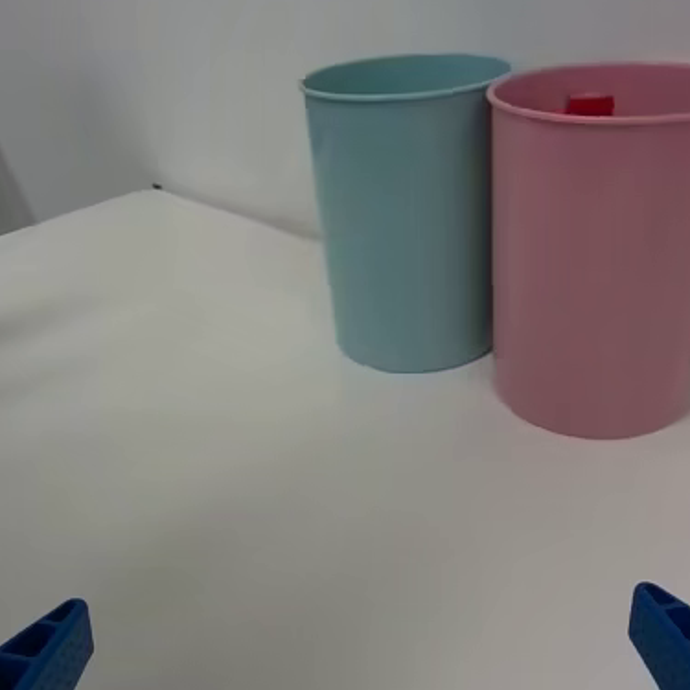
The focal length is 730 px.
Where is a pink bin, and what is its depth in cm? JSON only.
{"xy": [604, 262], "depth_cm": 43.6}
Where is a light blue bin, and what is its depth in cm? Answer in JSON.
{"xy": [402, 172], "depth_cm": 50.3}
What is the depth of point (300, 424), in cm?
55.6
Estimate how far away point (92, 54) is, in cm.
106.0
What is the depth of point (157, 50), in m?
0.94
